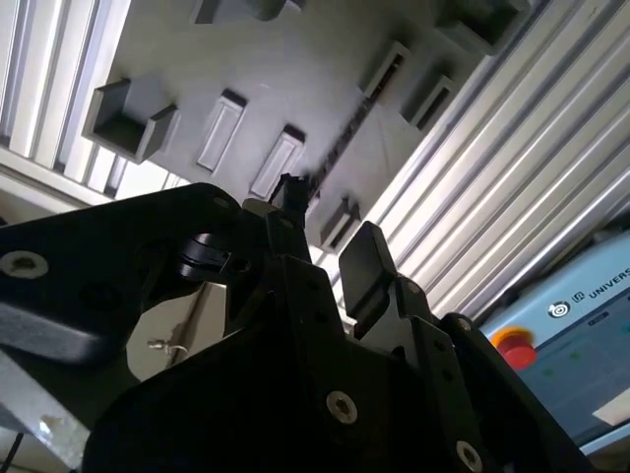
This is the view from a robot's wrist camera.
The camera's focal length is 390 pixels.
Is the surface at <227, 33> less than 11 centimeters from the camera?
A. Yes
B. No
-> B.
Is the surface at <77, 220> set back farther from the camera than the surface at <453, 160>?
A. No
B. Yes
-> A.
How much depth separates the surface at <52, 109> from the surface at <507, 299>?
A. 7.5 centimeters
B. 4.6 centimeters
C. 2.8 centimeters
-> A.
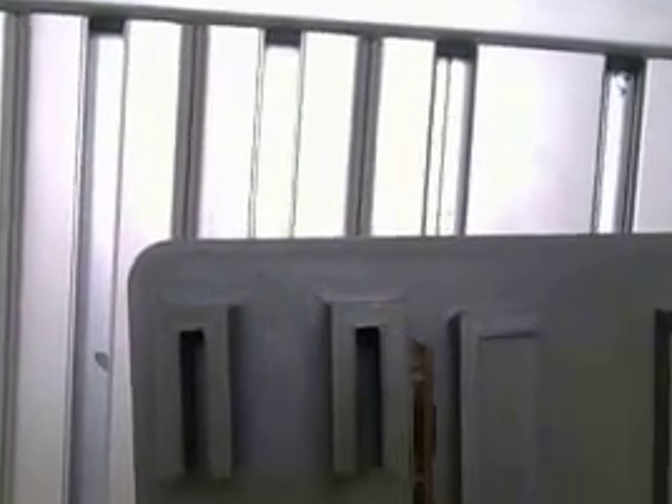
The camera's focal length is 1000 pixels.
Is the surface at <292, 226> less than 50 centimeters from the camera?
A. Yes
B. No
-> A.
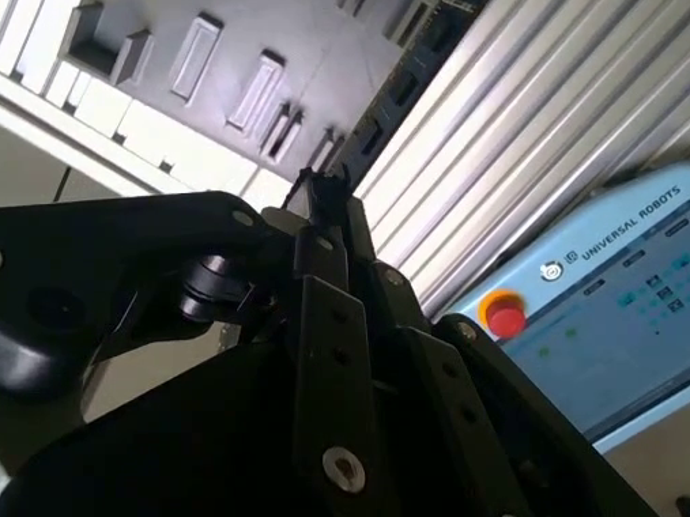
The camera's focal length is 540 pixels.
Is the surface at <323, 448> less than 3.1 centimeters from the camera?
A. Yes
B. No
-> B.
